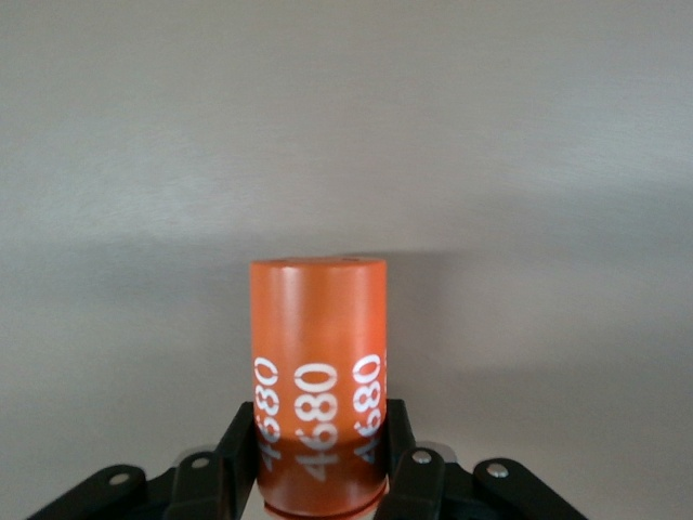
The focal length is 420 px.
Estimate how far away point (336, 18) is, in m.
0.17
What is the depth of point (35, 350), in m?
0.21
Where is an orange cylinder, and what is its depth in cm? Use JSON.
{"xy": [318, 311], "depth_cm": 12.2}
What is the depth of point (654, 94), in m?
0.16
